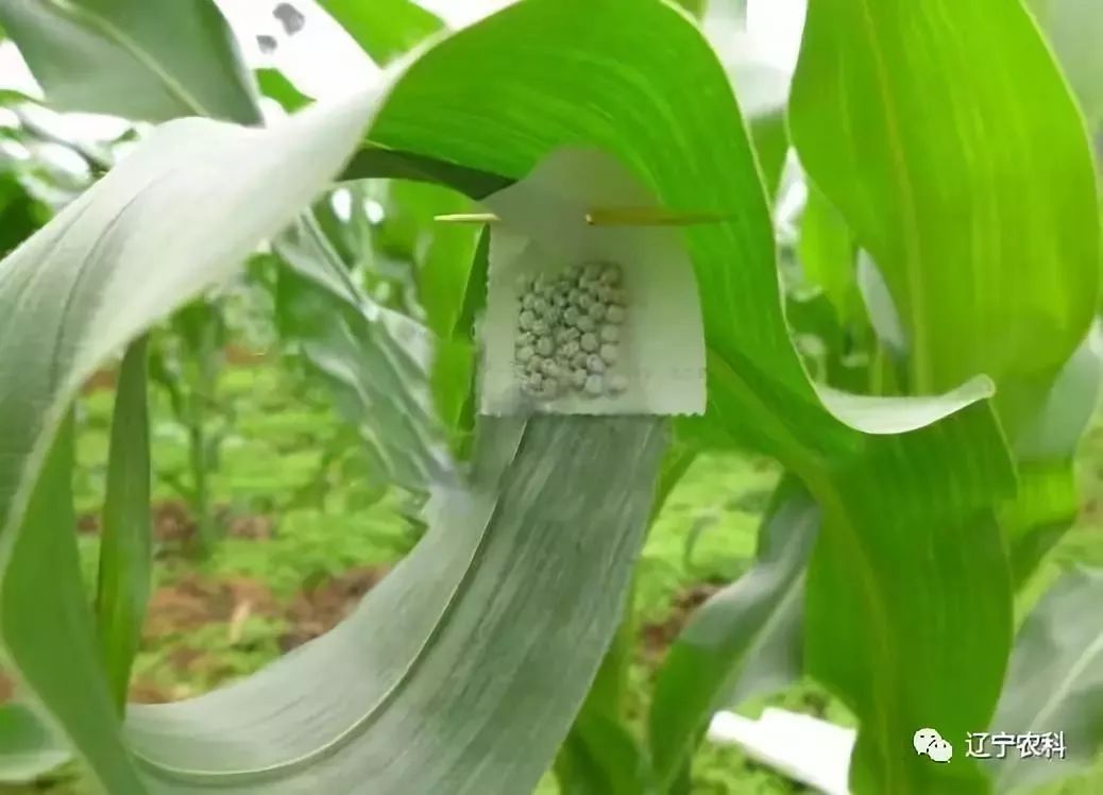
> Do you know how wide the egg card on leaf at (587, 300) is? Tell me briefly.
The real width of the egg card on leaf at (587, 300) is roughly 47 millimetres.
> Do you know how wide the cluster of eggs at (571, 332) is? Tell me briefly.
The real width of the cluster of eggs at (571, 332) is roughly 22 millimetres.
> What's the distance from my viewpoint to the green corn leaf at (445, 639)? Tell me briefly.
From the viewpoint of this photo, the green corn leaf at (445, 639) is 345 millimetres away.
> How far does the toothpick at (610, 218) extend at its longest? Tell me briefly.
Based on the photo, the length of the toothpick at (610, 218) is estimated at 61 millimetres.
